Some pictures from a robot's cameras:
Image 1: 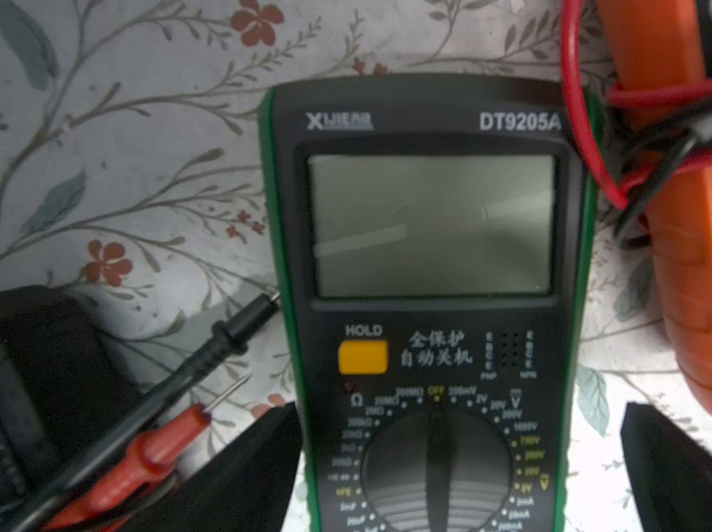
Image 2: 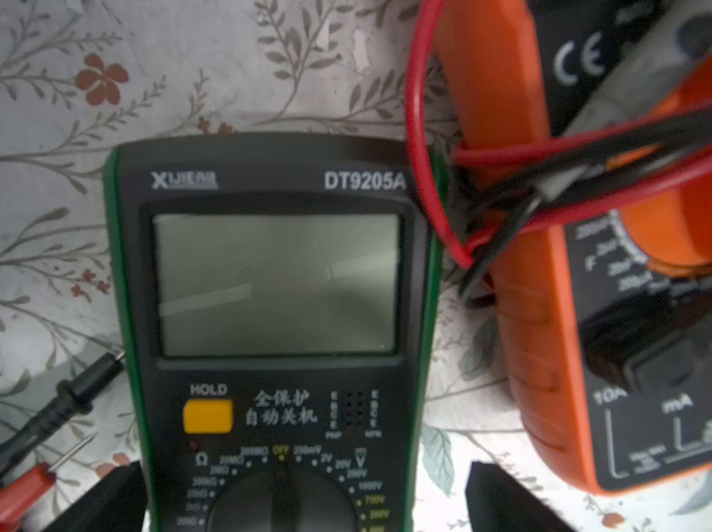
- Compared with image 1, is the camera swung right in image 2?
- yes
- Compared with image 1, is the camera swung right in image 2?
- yes
